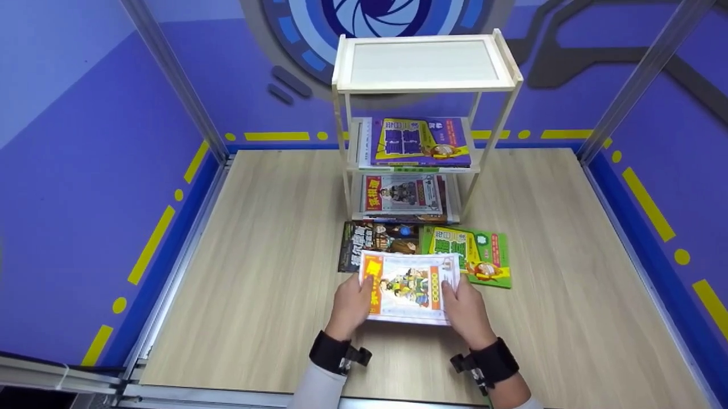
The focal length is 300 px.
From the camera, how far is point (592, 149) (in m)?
0.932

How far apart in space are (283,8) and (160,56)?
0.351 m

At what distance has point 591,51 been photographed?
73.0 centimetres

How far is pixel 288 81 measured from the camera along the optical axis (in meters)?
0.841

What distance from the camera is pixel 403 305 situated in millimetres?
603

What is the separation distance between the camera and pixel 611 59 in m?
0.741

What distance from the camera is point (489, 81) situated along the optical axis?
0.501 meters

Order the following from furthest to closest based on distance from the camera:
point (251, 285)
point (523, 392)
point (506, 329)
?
point (251, 285)
point (506, 329)
point (523, 392)

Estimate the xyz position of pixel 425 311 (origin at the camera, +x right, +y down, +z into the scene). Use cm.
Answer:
(13.0, 22.3, 59.5)

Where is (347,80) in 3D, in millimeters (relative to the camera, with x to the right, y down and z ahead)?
(-21, -206, 521)

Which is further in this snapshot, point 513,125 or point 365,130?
point 513,125

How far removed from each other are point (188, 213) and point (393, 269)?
655 millimetres

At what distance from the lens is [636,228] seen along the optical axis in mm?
782

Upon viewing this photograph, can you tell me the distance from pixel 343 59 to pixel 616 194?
2.792ft

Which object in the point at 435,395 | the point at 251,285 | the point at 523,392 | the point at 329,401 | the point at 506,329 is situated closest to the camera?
the point at 523,392

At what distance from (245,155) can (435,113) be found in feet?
2.084

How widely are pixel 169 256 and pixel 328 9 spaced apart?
2.486 ft

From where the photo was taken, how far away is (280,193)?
0.925 m

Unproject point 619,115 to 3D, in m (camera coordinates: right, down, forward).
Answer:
(0.717, -0.232, 0.834)

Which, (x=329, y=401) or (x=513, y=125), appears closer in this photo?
(x=329, y=401)

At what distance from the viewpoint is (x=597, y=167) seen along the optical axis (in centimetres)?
94.3

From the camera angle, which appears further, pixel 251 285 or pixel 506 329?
pixel 251 285

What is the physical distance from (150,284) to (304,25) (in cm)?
75.2
